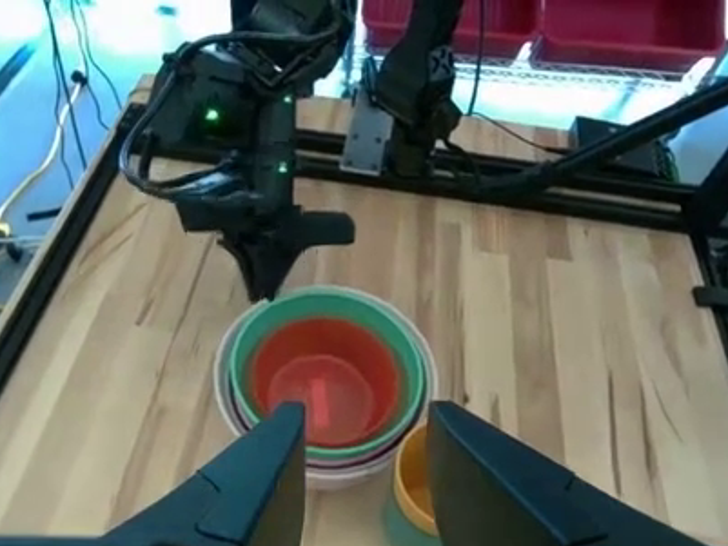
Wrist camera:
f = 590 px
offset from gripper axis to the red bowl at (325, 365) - Right by 4mm, down by 149mm.
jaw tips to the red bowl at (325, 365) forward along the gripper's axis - 385mm.
